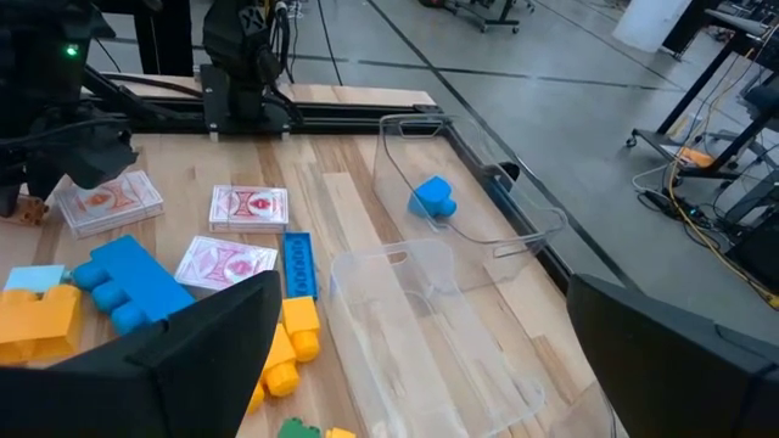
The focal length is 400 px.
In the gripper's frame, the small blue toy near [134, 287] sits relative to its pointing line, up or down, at 13.1 centimetres down.
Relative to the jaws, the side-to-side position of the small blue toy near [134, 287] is 24.7 centimetres to the left.
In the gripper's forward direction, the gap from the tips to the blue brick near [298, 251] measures 33.0 centimetres.
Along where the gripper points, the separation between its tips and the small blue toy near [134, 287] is 22.5 centimetres.
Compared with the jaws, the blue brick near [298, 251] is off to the left.
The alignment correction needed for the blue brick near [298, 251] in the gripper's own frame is 11.8 centimetres to the left and 14.3 centimetres down.
